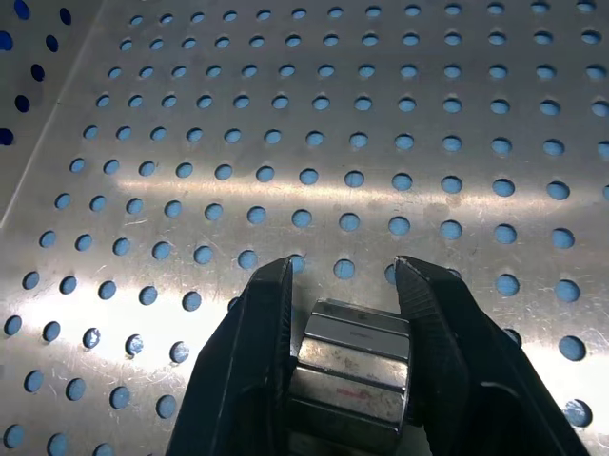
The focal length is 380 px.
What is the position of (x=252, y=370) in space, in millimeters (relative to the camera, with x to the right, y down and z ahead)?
(-8, 23, 61)

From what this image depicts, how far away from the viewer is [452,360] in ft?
0.212

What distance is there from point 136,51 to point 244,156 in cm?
8.3

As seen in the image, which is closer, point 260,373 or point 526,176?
point 260,373

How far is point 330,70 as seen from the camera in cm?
14.9

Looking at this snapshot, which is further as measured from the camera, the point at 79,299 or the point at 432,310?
the point at 79,299

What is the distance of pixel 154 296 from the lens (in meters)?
0.121

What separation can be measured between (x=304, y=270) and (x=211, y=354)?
5.7 cm

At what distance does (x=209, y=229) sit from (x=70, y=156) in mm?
73

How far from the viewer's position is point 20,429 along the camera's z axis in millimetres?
110

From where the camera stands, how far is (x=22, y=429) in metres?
0.110

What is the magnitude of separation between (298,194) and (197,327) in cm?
5.4

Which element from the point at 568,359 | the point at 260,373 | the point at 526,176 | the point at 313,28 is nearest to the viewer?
the point at 260,373

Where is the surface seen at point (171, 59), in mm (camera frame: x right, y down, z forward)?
(-57, -75, 164)

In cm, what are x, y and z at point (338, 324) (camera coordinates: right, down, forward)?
(0.9, 2.2, 8.5)

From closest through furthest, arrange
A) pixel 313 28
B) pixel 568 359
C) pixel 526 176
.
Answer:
1. pixel 568 359
2. pixel 526 176
3. pixel 313 28

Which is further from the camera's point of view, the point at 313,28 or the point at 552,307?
the point at 313,28

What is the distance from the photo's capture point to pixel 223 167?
5.44 inches

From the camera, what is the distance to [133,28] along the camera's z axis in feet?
0.578

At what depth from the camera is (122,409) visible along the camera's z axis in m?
0.108

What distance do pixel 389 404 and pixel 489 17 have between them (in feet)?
0.500

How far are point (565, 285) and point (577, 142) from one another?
2.00 inches

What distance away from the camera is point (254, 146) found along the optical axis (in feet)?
0.459
